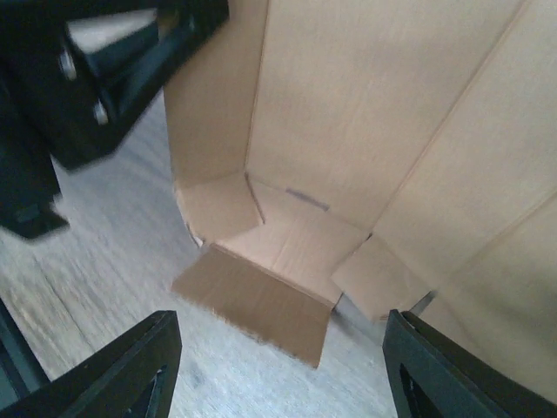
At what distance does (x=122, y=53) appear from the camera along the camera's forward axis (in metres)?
0.129

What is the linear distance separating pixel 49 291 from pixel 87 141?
0.243 metres

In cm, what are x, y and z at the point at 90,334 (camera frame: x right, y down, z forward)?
(-14.7, 10.0, 26.7)

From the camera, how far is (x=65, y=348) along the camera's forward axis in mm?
270

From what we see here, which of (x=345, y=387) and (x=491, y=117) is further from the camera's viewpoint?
(x=345, y=387)

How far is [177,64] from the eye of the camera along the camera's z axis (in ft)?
0.439

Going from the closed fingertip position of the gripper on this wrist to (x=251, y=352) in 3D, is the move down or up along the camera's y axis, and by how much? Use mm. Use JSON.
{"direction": "down", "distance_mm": 58}

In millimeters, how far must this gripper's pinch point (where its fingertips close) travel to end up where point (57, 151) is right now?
95

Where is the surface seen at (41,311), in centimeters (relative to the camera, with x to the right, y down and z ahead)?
(-20.6, 8.9, 29.3)

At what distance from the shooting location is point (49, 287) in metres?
0.300

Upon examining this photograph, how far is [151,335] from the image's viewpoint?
0.080 m

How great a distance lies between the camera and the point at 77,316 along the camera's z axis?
0.912ft

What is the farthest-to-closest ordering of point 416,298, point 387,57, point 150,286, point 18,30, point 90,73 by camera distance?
1. point 150,286
2. point 416,298
3. point 387,57
4. point 90,73
5. point 18,30

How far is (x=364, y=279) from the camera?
0.657 ft

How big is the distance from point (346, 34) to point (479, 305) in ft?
0.480

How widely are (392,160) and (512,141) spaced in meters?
0.057

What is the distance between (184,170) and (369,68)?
11.3 cm

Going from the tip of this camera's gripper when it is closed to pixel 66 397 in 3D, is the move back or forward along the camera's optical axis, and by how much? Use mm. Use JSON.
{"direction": "back", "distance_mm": 41}

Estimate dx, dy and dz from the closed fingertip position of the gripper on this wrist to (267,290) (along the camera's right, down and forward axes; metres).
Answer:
(-0.007, 0.013, 0.103)

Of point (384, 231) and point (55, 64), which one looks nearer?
point (55, 64)

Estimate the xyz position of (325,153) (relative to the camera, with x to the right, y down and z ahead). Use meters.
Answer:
(0.028, -0.032, 0.198)

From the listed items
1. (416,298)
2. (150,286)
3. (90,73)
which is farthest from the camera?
(150,286)

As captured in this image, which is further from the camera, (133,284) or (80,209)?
(80,209)

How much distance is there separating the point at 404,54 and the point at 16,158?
146mm

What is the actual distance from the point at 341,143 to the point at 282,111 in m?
0.038

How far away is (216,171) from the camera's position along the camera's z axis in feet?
0.714

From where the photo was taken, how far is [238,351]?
222 millimetres
